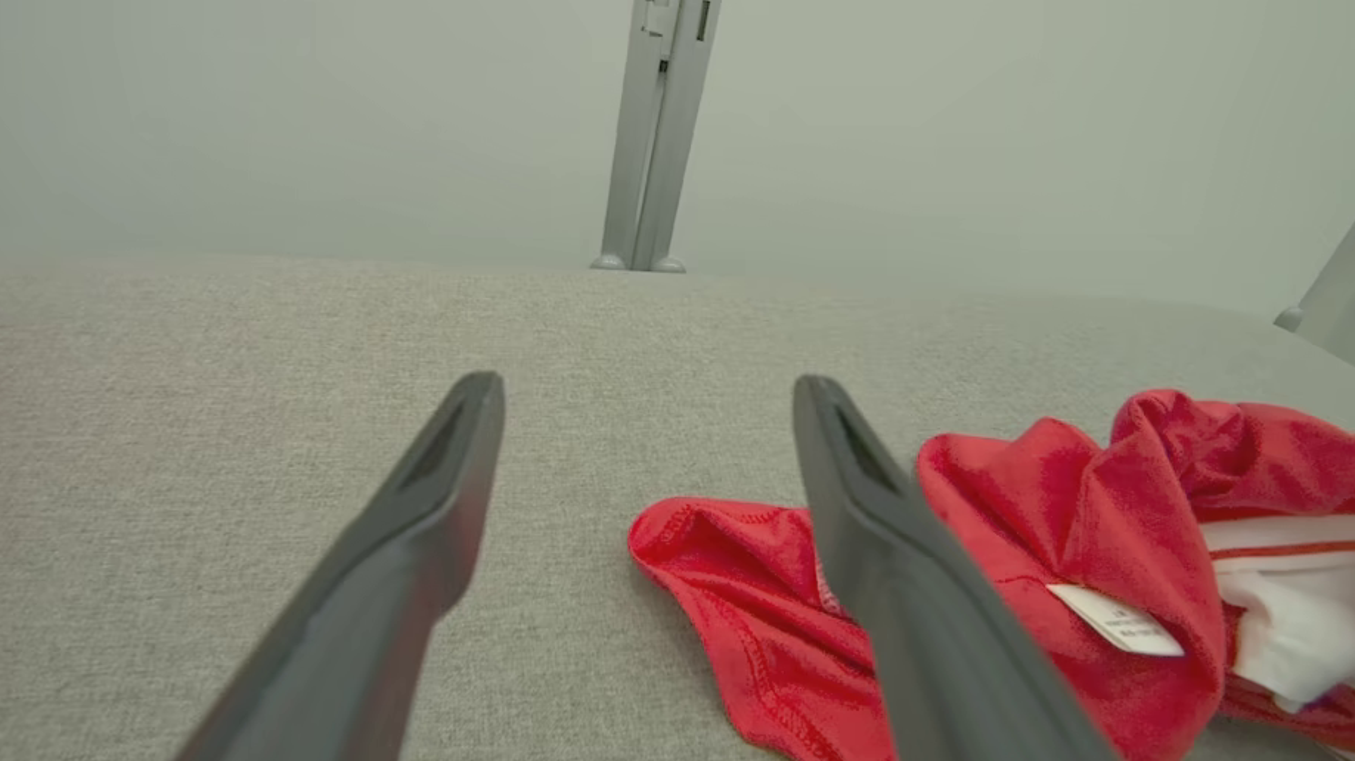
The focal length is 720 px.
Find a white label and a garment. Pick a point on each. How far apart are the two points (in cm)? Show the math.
White label: pixel (1122, 621), depth ≈ 20.8 cm
Garment: pixel (1332, 555), depth ≈ 21.6 cm
Offset across the image ≈ 7.7 cm
Depth offset = 21.6 − 20.8 = 0.8 cm
Distance = √(offset across the image² + depth offset²) = √(7.7² + 0.8²) = 7.7 cm
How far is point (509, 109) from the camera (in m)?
0.68
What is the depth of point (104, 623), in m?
0.20
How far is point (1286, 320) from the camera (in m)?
1.01
